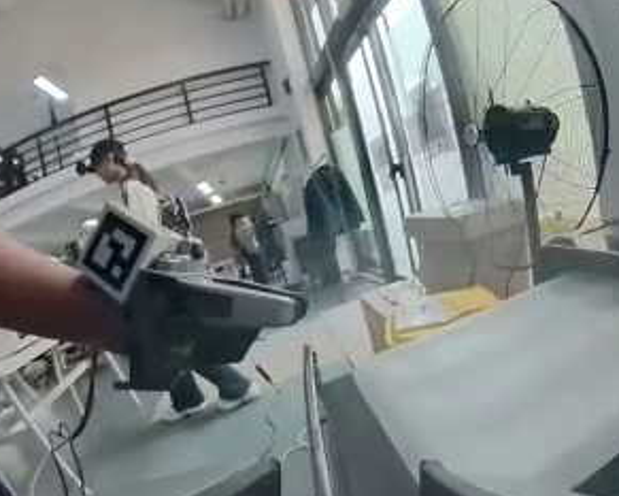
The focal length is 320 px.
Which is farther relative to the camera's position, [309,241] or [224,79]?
[224,79]

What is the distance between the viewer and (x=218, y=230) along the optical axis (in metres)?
5.587

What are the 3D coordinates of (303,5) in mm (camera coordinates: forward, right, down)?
(3695, -141, -3057)

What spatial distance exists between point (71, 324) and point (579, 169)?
1537 mm

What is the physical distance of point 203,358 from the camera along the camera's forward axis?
0.286 m

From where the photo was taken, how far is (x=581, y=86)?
73.8 cm

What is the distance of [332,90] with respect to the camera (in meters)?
3.688

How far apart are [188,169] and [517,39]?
16.990ft

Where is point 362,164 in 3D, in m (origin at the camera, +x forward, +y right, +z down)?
(3.317, 0.538, -0.869)

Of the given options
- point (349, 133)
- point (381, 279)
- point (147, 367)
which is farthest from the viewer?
point (381, 279)

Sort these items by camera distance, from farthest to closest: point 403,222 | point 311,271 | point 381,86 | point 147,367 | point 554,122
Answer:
point 311,271, point 381,86, point 403,222, point 554,122, point 147,367

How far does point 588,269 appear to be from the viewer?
0.822 feet

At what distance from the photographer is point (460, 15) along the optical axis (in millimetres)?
1519

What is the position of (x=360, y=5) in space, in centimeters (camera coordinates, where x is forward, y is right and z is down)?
(233.3, 35.7, -196.7)

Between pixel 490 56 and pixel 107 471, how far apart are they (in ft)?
10.172

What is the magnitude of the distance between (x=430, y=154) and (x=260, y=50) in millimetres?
4013

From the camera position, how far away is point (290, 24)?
13.005 feet

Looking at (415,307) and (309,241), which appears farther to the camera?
(309,241)

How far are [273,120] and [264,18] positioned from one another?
151.6cm

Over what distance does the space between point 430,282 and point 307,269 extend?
3268mm

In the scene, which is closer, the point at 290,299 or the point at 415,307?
the point at 290,299

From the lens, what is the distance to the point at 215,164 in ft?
17.928

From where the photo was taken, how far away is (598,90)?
2.251ft
